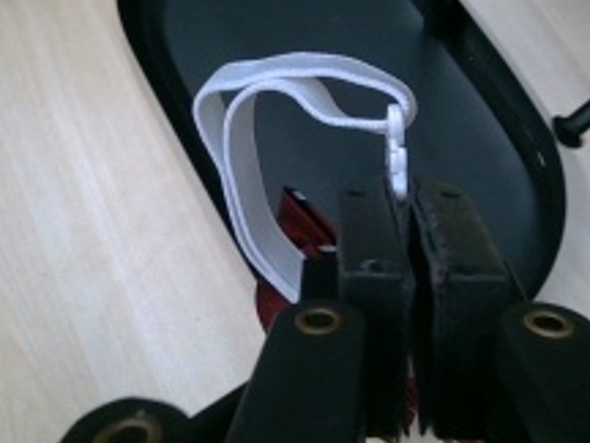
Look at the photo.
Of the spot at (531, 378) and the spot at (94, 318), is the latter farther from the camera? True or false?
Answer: True.
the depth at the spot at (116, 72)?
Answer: ~34.5 centimeters.
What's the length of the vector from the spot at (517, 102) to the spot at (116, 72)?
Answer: ~22.3 centimeters.
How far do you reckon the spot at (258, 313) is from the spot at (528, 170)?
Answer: ~15.4 centimeters.
